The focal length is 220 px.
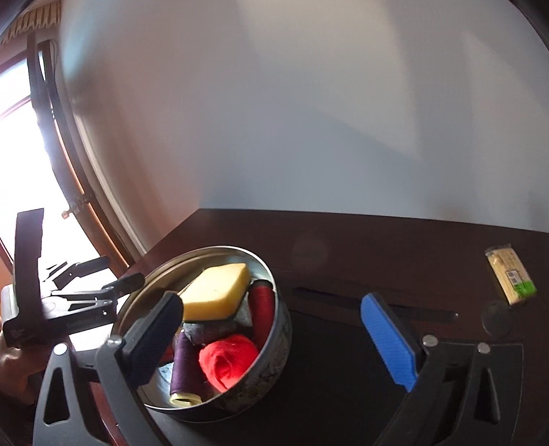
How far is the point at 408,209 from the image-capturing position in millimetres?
369

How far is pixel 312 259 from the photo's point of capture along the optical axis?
1.194 ft

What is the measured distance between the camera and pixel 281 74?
1.127 ft

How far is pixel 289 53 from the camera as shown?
1.020 ft

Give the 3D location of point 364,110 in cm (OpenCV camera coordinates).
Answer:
(15.1, -18.9, 31.5)

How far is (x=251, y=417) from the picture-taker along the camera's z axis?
0.17m

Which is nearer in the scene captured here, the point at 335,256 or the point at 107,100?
the point at 335,256

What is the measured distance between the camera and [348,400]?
16.1 centimetres

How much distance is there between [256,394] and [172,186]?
2.318 feet

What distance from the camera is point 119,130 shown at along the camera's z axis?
70.9 centimetres

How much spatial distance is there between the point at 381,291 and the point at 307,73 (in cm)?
36.8

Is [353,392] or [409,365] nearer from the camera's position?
[409,365]

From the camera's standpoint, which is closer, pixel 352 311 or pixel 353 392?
pixel 353 392

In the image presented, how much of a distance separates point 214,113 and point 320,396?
0.56 metres

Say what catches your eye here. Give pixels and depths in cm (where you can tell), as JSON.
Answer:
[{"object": "yellow sponge", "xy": [218, 289], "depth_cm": 23.4}, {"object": "dark red spool", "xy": [262, 311], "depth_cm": 24.4}, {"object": "green label", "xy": [523, 288]}, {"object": "purple thread spool", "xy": [183, 369]}, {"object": "round metal tin", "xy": [270, 350], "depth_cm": 18.4}, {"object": "dark wooden table", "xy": [350, 245], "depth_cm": 36.4}]

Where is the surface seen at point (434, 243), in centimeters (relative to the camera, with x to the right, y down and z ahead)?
(26.7, 3.2, 30.1)

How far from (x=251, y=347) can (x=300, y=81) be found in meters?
0.41

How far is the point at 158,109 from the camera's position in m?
0.54
